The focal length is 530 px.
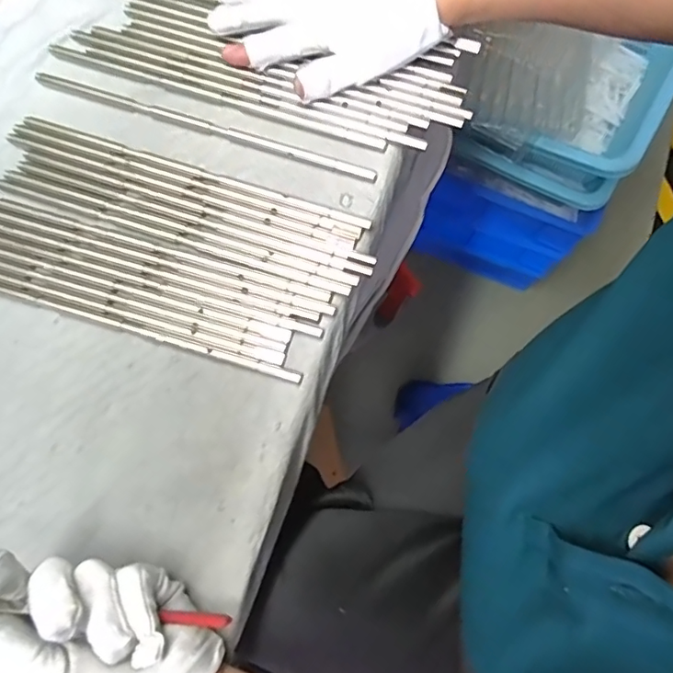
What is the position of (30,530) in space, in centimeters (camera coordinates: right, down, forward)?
(-18.6, 11.8, 32.2)

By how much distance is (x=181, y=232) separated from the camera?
0.36 meters

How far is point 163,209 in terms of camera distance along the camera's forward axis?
0.36 m

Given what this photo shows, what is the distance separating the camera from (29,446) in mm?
333

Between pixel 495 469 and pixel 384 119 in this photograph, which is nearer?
pixel 495 469

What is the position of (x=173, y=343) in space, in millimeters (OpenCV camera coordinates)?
(-105, 4, 341)

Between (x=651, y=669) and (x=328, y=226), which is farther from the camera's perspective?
(x=328, y=226)

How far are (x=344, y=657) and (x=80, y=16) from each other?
19.71 inches

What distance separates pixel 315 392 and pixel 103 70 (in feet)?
0.92

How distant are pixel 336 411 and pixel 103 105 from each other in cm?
73.1

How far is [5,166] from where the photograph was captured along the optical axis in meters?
0.37

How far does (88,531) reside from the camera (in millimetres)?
323

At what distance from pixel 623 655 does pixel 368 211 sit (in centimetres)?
27.4

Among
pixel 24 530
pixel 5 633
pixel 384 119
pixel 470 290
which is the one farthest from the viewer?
pixel 470 290

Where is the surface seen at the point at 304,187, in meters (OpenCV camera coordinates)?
(-0.022, -0.103, 0.363)

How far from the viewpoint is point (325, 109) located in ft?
1.21

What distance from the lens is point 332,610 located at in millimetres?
359

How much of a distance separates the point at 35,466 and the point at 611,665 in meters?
0.32

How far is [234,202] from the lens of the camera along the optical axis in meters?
0.36

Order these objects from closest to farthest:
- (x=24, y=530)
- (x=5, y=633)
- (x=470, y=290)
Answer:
(x=5, y=633) < (x=24, y=530) < (x=470, y=290)

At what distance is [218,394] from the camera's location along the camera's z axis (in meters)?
0.34

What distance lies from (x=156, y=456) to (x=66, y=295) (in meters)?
0.12

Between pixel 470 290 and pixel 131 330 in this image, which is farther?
pixel 470 290
